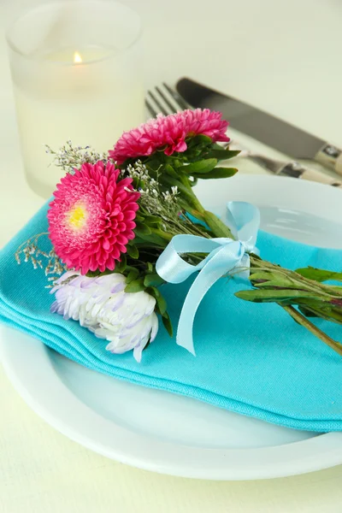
1. I want to know how far the ribbon bow is from the camera.
About 607 millimetres
2. How far is the pink aster flower located at (169, 133) to the surface at (285, 281)?
About 105 millimetres
3. Report the depth value at the white chrysanthemum.
About 604 millimetres
